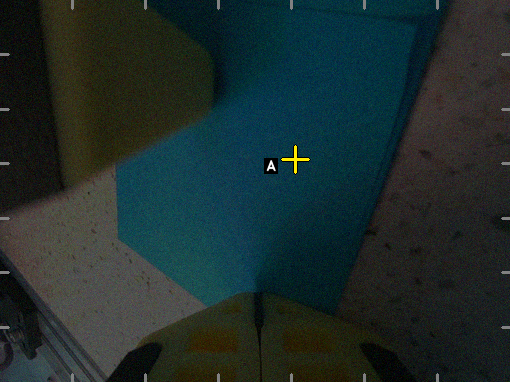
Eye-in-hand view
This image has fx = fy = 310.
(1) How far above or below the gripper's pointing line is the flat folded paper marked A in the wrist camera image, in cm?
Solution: 5 up
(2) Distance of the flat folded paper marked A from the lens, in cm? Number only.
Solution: 7
